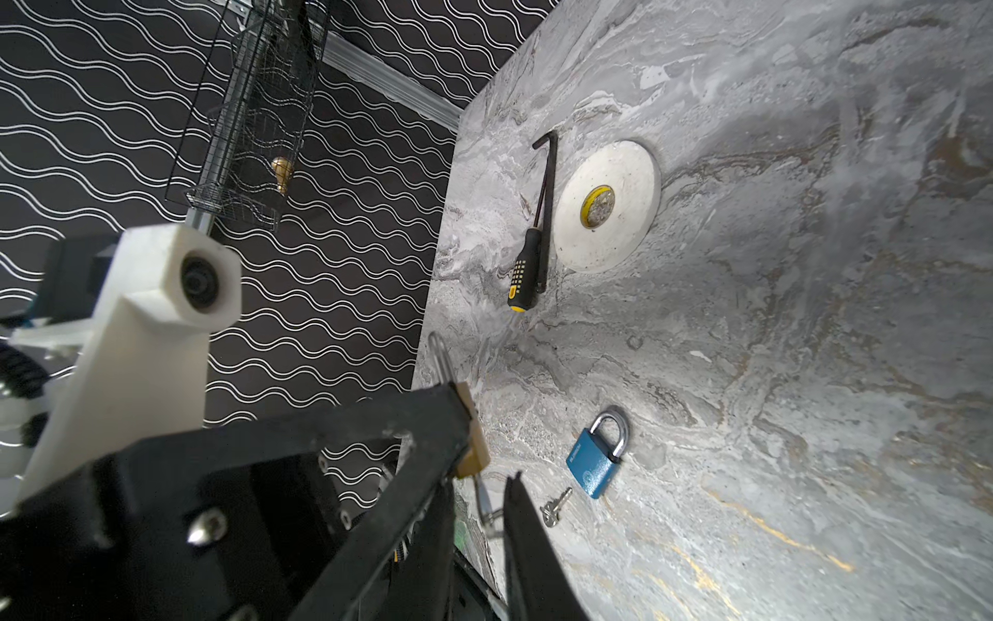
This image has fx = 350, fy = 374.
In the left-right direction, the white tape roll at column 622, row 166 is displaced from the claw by 0.135 m right.
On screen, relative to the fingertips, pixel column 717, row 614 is lower.
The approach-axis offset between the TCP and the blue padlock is 0.128 m.
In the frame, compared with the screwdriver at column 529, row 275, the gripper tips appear lower.
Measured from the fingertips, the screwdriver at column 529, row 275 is 0.312 m away.
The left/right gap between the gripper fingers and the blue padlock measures 0.093 m right.
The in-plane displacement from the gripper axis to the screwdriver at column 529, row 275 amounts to 0.060 m right and 0.063 m down.
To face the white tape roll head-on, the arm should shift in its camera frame up.
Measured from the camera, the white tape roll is 0.319 m away.
